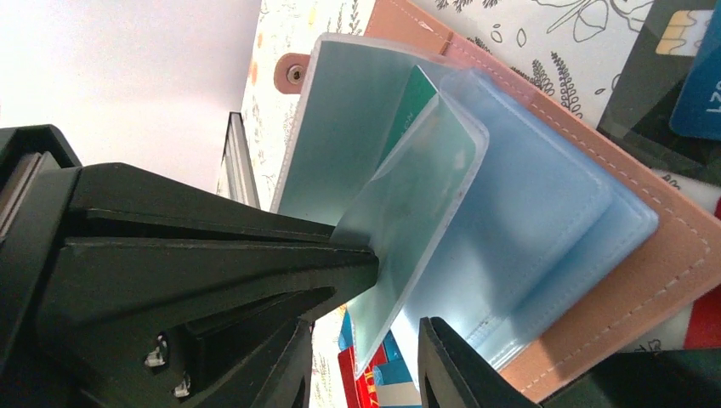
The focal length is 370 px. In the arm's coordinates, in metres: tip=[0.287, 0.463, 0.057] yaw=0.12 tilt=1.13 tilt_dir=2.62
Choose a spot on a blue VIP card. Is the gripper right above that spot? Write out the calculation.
Blue VIP card: at (697, 112)
Going straight down, the gripper lands at: (369, 337)
Gap right in the image ~ 0.058 m
Gap up in the image ~ 0.048 m
Image right, in the arm's axes = (cos(yaw), sin(yaw)) = (cos(0.12), sin(0.12)) = (0.993, 0.120)
Image up, in the arm's axes = (-sin(yaw), cos(yaw)) = (-0.120, 0.993)
Move = gap right * image right + gap up * image up = 0.058 * (0.993, 0.120) + 0.048 * (-0.120, 0.993) = (0.052, 0.055) m
New position = tip + move = (0.287, 0.463) + (0.052, 0.055) = (0.339, 0.518) m
Length of the move = sqrt(0.052**2 + 0.055**2) = 0.076 m
Lined up (within 0.02 m)? 0.076 >= 0.02, so no
